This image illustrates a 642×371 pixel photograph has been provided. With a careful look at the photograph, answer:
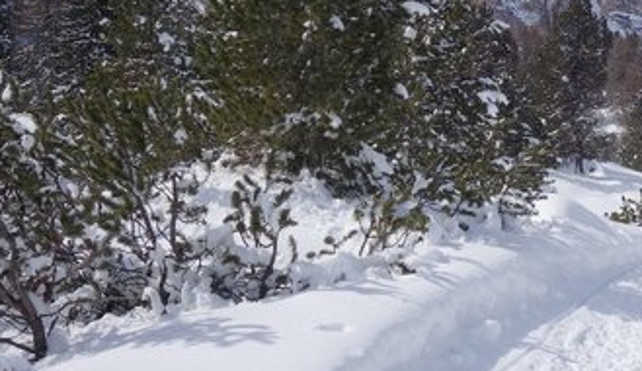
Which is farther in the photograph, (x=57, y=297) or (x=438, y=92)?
(x=438, y=92)

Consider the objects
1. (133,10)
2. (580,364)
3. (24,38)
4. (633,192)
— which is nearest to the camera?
(580,364)

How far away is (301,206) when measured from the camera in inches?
586

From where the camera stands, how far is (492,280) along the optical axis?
32.3ft

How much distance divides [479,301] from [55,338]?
4217mm

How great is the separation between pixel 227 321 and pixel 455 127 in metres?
10.5

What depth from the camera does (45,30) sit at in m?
50.5

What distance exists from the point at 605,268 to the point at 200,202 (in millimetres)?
7124

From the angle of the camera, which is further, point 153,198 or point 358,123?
point 358,123

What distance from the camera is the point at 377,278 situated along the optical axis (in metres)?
9.19

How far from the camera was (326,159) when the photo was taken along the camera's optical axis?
49.6 feet

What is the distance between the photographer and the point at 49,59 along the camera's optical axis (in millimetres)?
47413

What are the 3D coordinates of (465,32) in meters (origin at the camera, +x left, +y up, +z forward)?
(-2.80, 2.98, 16.23)

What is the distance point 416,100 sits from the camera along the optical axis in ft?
46.2

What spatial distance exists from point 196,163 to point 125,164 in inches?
37.8

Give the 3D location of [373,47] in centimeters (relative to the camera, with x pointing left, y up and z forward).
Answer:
(-89, 234, 1436)

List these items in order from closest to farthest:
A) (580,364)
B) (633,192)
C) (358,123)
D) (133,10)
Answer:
(580,364), (358,123), (133,10), (633,192)

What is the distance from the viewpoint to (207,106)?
44.1ft

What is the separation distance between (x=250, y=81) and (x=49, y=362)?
25.3 feet

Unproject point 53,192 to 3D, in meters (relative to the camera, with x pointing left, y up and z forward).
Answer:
(2.48, -0.04, 8.39)

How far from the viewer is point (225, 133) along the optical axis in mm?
14158

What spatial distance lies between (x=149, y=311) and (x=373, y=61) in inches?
276

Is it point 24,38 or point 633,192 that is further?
point 24,38
